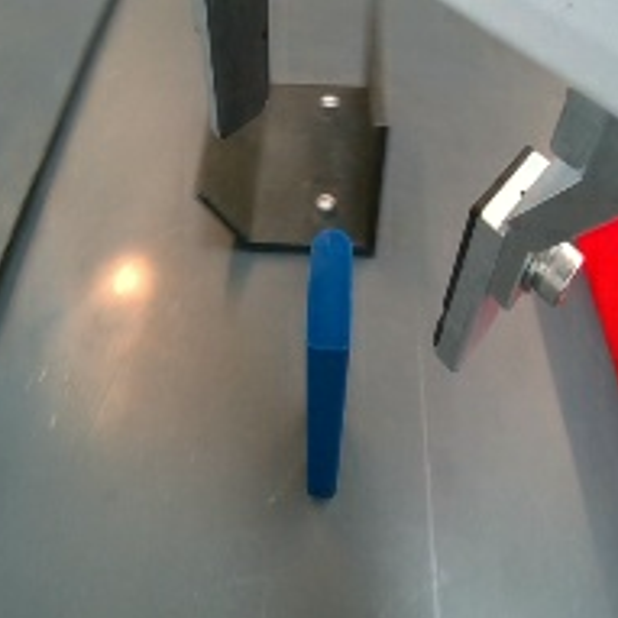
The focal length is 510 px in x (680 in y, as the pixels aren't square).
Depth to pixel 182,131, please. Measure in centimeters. 36.7
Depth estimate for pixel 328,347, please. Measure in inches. 6.5
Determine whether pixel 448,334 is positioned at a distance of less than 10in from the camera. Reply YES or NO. YES.
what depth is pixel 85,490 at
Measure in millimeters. 248
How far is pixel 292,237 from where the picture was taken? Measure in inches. 12.3
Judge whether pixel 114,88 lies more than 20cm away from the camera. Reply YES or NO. YES.
